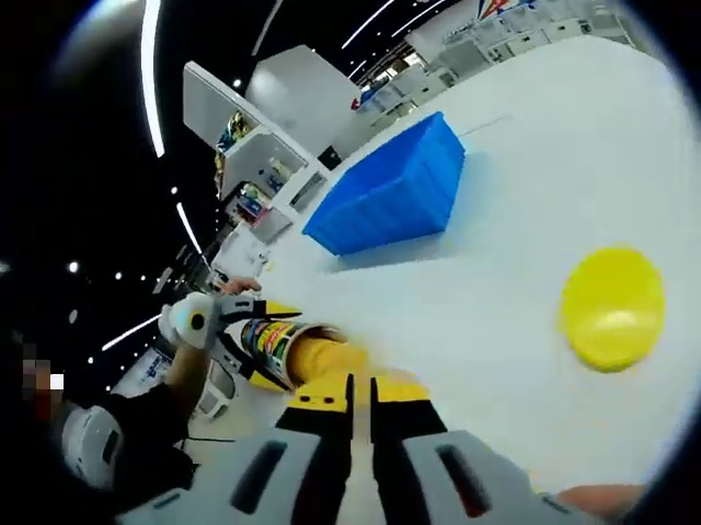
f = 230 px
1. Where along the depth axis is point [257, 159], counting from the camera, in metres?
I'd estimate 1.246 metres.
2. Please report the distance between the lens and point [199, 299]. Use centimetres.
I'd estimate 25.6 centimetres.
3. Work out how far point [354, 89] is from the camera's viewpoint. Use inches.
About 109.7 inches.
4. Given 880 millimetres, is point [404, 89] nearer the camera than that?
no
